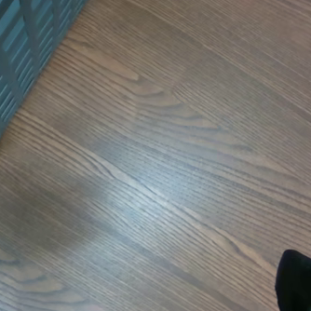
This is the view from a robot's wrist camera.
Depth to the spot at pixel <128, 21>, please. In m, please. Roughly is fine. I'd estimate 0.42 meters.
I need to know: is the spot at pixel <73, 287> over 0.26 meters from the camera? Yes.
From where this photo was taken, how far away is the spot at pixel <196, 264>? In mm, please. 406 millimeters from the camera.
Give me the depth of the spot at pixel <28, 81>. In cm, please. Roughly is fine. 31 centimeters from the camera.
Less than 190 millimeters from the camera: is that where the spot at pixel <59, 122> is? No.
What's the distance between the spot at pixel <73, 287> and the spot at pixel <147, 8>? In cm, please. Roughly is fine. 38 centimeters
